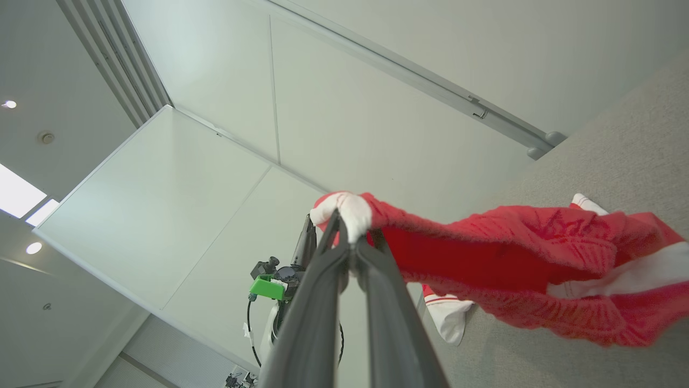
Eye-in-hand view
Q1. Could you estimate how far the surface at (541, 91) is from the camera?
[a] 65.7 centimeters
[b] 101.1 centimeters
A1. a

Q2. The surface at (491, 108) and the surface at (444, 331): which of them is farther from the lens?
[a] the surface at (491, 108)
[b] the surface at (444, 331)
A2. a

Q3. Tell me if the surface at (554, 21) is beyond 40 centimeters from the camera.
[a] No
[b] Yes
A3. b

Q4. What depth would a depth sensor at the camera report for the surface at (616, 81)?
[a] 117.0 centimeters
[b] 56.8 centimeters
A4. b

Q5. For this image, determine the depth of the surface at (627, 109).
[a] 17.0 centimeters
[b] 31.6 centimeters
A5. b

Q6. Is the surface at (611, 187) less than 50 centimeters out from the lens?
[a] Yes
[b] No
A6. a

